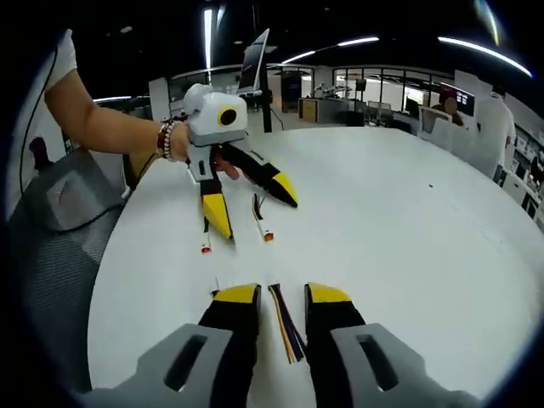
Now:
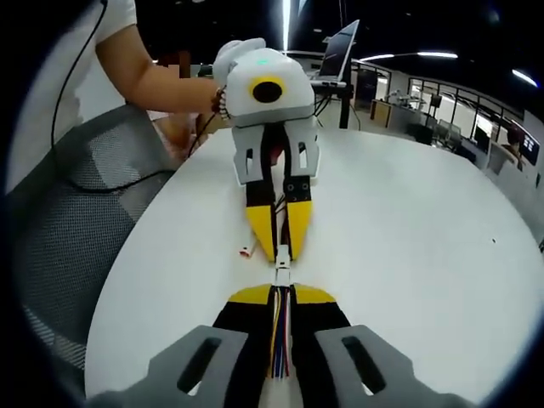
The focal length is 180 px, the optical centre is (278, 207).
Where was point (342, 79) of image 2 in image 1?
[258, 88]
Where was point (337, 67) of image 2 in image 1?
[252, 77]
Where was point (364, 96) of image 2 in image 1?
[290, 97]
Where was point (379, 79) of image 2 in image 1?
[303, 77]
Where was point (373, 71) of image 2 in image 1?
[296, 71]
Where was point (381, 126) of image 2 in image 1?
[310, 121]
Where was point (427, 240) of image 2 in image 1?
[353, 202]
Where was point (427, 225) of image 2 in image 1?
[351, 190]
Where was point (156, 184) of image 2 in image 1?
[111, 219]
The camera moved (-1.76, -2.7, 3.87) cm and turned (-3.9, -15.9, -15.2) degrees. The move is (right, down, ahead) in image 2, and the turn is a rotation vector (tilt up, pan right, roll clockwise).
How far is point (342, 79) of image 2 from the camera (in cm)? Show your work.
Match in image 1: (258, 88)
Lens distortion: too large to triangulate
Depth ~ 40.7 cm
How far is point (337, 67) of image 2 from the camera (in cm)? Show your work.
Match in image 1: (252, 77)
Lens distortion: too large to triangulate
Depth ~ 41.7 cm
